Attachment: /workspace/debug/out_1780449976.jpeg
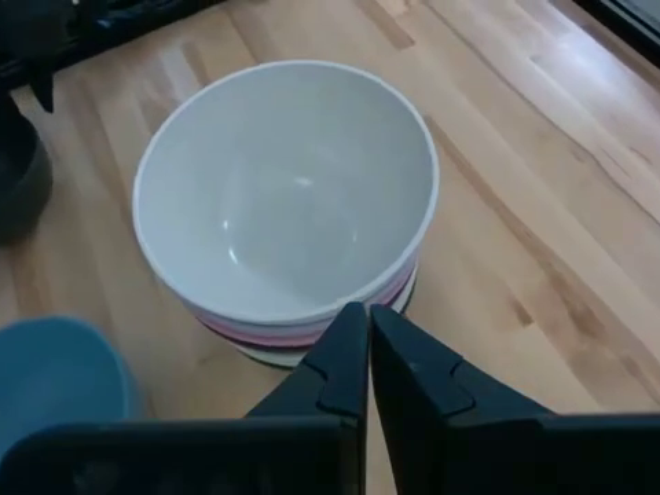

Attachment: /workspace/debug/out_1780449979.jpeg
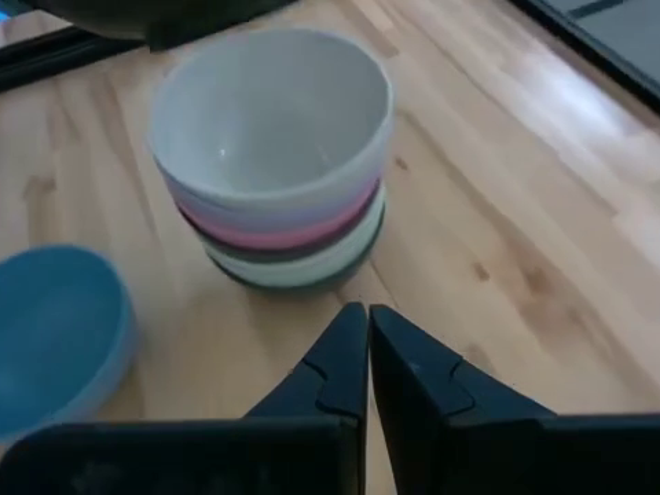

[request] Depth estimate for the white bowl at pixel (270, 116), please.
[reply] 33.1 cm
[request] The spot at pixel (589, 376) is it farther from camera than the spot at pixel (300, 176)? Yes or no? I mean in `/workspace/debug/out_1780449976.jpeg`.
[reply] yes
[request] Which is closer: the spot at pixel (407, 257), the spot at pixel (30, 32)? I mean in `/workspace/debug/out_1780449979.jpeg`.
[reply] the spot at pixel (407, 257)
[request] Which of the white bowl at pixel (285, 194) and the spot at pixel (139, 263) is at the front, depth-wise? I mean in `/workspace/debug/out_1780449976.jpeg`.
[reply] the white bowl at pixel (285, 194)
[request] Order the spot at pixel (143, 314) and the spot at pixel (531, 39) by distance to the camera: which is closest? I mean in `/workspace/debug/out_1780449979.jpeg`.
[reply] the spot at pixel (143, 314)
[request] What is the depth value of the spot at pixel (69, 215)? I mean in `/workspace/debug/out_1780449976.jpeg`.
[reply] 44.9 cm
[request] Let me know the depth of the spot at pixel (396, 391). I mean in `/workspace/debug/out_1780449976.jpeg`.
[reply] 8.2 cm
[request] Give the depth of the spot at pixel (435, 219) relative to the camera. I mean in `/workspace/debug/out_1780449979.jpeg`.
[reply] 43.3 cm
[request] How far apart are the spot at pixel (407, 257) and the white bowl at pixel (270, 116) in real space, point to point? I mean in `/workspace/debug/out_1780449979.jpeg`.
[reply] 17.7 cm
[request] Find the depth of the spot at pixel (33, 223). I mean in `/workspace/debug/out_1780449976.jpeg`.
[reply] 43.4 cm
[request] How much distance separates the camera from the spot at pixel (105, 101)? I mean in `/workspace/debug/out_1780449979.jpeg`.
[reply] 57.5 cm
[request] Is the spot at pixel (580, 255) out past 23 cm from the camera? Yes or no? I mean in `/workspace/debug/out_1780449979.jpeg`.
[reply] yes
